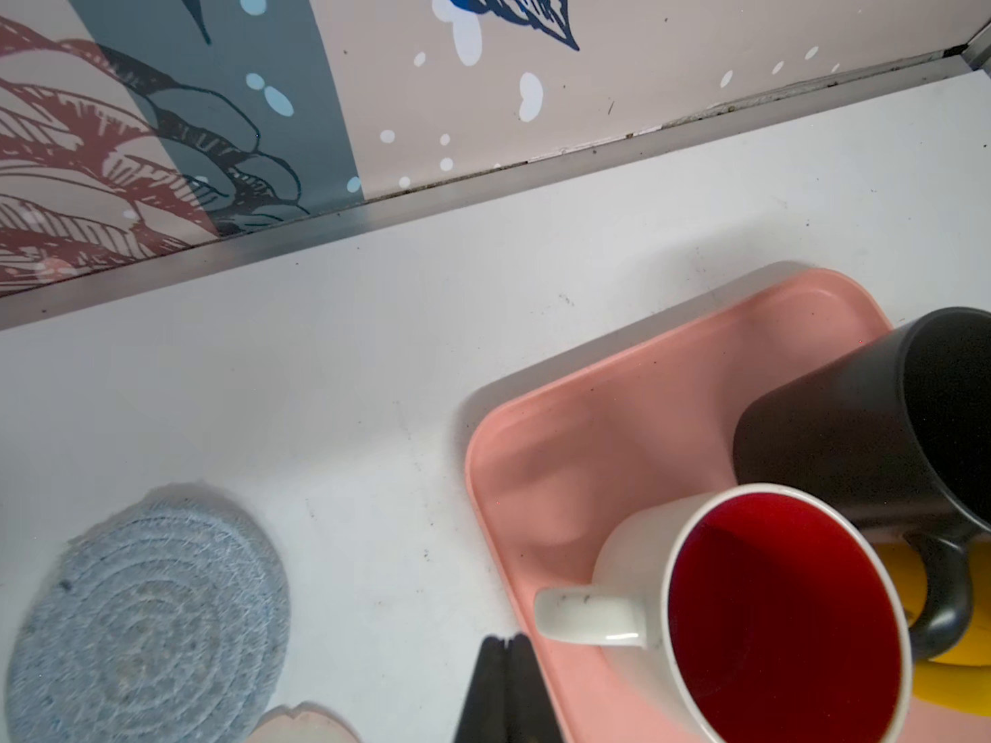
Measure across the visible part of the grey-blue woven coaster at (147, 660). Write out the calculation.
Actual span ≈ 10.1 cm
Opposite edges: (45, 591), (257, 719)
Apparent span = √((257 - 45)² + (719 - 591)²) = 248 px
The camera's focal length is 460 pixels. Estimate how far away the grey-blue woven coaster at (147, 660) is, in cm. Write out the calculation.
Distance from the camera = focal length · actual span / apparent span = 460 · 10.1 / 248 = 18.7 cm
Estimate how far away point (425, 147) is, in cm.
28.2
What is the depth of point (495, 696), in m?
0.075
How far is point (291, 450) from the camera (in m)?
0.223
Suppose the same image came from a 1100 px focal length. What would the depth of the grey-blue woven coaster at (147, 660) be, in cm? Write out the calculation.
Distance from the camera = focal length · actual span / apparent span = 1100 · 10.1 / 248 = 44.8 cm
